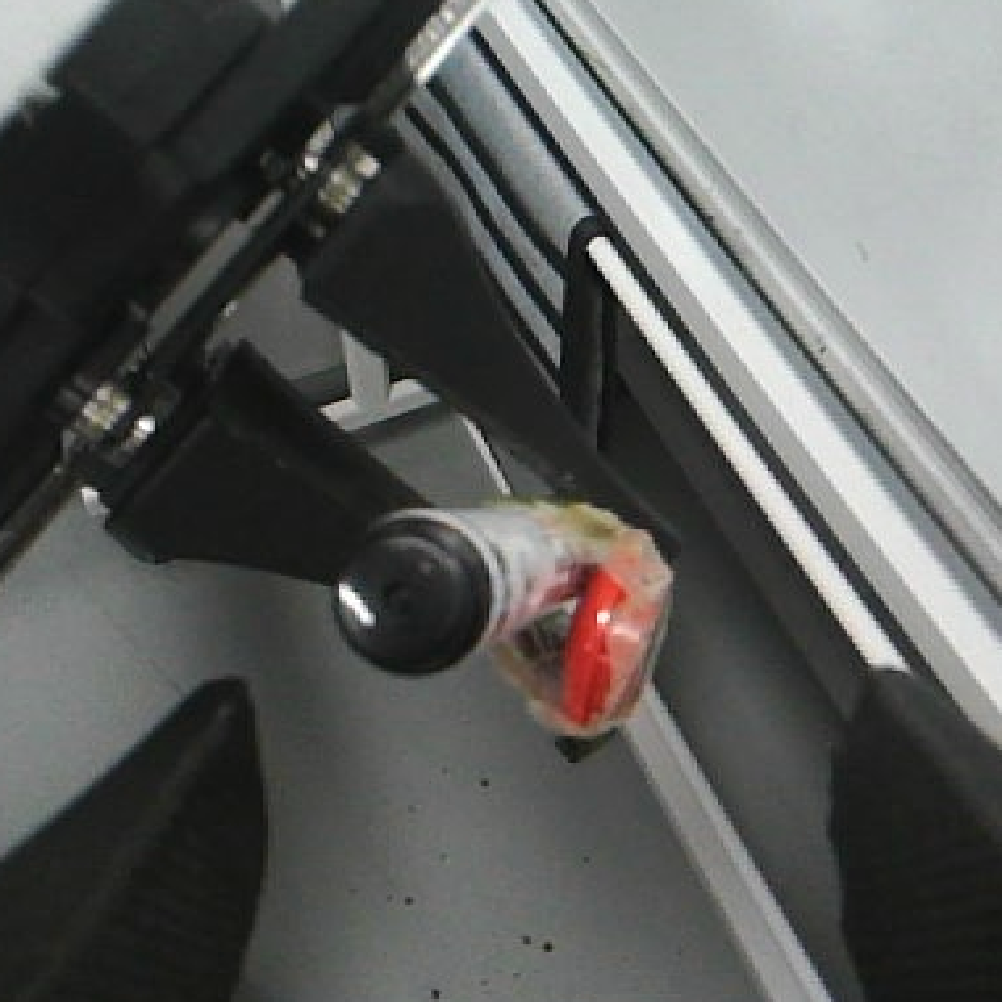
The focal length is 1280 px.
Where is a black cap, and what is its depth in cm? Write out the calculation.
Pixel: (411, 603)
Opposite edges: (371, 661), (462, 535)
Size in pixels = √((462 − 371)² + (661 − 535)²) = 155 px
Physical size ≈ 1.4 cm
Distance from the camera = focal length × physical size / size in pixels = 1280 × 1.4 / 155 = 11.6 cm
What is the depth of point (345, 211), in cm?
15.7
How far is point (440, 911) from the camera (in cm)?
108.2
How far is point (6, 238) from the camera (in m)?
0.137
